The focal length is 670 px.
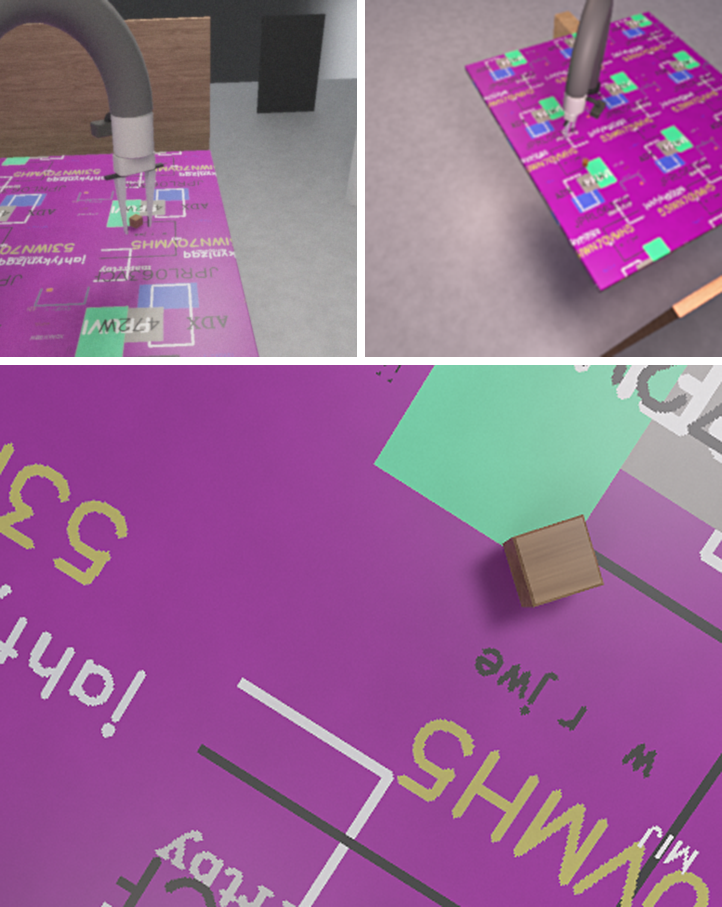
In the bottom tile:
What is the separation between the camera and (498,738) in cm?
20.5

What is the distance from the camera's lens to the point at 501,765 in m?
0.205

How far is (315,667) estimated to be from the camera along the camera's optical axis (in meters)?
0.207

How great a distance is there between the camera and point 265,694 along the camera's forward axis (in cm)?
20.9

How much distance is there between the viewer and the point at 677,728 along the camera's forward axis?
0.659ft

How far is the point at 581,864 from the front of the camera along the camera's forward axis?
204 mm

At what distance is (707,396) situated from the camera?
0.644 ft

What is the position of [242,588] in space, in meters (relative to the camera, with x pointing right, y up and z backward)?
(-0.036, 0.014, -0.208)

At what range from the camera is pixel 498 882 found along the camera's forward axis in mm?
206

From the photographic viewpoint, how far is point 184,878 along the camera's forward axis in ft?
0.698

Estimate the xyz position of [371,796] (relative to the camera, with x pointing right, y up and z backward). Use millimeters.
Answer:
(4, -50, -208)

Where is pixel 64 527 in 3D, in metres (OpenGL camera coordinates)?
(-0.091, 0.033, -0.211)

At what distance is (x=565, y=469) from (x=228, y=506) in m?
0.102
